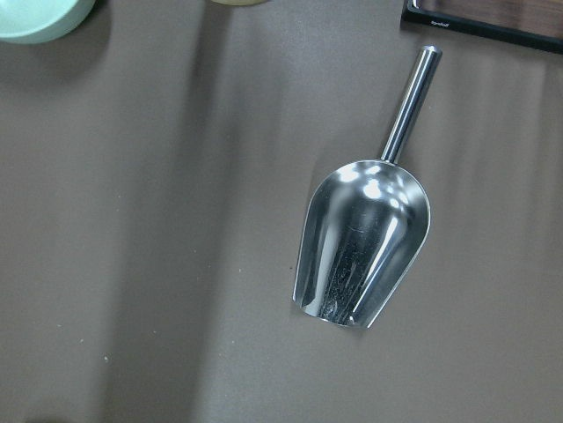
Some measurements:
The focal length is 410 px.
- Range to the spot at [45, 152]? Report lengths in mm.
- 363mm
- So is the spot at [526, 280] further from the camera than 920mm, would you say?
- no
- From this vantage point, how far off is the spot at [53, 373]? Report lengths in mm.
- 360mm
